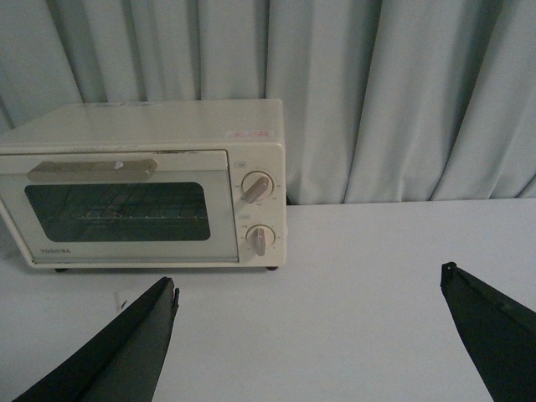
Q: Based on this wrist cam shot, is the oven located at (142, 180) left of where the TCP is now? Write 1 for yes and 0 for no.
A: 1
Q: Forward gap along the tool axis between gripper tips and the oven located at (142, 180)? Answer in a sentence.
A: The remaining forward travel before the fingers are even with the oven located at (142, 180) is 24.3 centimeters.
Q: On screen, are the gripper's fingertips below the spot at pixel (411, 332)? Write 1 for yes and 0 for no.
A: 0.
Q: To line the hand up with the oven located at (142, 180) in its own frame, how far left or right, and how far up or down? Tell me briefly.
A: Move 14.2 centimeters to the left and 8.5 centimeters down.
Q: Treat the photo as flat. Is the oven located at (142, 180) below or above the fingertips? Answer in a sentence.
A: The oven located at (142, 180) appears above the fingertips in the photo.
